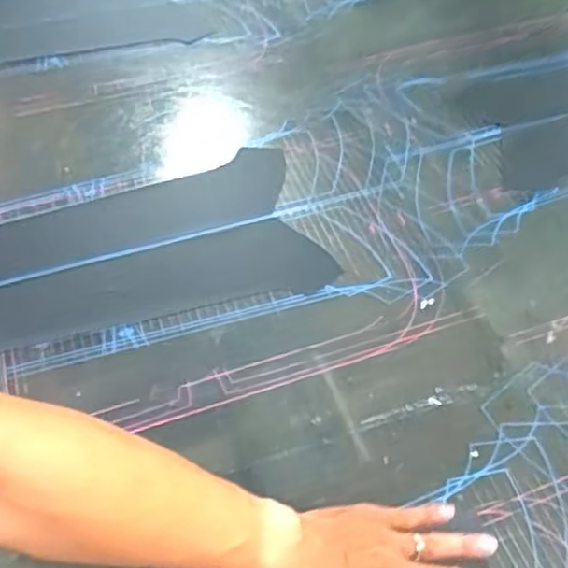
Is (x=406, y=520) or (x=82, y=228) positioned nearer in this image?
(x=406, y=520)

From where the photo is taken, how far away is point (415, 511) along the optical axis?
1.900 feet

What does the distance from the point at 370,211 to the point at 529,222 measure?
7.46 inches

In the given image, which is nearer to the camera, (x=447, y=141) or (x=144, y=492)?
(x=144, y=492)

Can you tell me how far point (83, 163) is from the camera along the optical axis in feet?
2.906

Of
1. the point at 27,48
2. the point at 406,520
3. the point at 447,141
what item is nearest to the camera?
the point at 406,520

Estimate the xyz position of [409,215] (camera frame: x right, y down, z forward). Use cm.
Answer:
(15.1, -8.3, 81.4)

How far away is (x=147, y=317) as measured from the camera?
72.8 cm

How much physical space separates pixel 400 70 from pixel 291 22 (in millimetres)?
217

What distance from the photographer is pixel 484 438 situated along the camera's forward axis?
0.641 metres

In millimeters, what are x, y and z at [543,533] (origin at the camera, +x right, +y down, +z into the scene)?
(224, 216, 590)

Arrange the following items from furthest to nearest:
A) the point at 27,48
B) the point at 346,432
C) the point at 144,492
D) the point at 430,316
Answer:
1. the point at 27,48
2. the point at 430,316
3. the point at 346,432
4. the point at 144,492

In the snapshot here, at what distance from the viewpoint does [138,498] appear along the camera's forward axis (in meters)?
0.421

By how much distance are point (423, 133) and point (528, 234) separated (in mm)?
211

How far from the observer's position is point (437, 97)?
3.097ft

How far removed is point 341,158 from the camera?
874mm

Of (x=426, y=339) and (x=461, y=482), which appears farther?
(x=426, y=339)

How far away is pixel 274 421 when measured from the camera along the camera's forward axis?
655 mm

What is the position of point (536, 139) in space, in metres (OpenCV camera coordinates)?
(0.332, -0.190, 0.882)

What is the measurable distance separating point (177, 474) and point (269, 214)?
0.424 m

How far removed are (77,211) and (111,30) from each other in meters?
0.388

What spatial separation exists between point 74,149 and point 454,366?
1.853 ft

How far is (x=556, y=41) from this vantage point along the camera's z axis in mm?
1004
